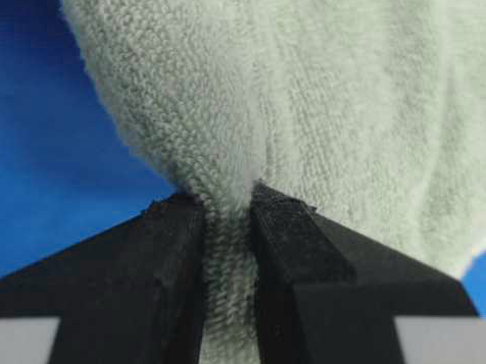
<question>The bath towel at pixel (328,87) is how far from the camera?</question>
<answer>7.1 inches</answer>
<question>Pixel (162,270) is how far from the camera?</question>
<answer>3.7 inches</answer>
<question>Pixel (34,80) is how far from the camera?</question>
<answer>7.0 inches</answer>
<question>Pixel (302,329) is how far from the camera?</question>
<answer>3.1 inches</answer>
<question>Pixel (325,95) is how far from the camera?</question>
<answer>7.1 inches</answer>
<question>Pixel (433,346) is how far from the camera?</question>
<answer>2.9 inches</answer>
